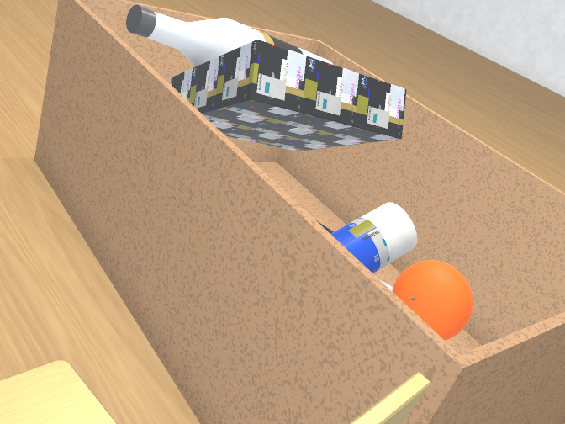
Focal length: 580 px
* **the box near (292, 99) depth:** 560 millimeters.
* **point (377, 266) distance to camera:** 606 millimeters.
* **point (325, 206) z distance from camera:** 914 millimeters.
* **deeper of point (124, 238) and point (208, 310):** Point (124, 238).
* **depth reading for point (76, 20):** 630 millimeters.
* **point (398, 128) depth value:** 637 millimeters.
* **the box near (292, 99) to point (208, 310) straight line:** 222 millimeters.
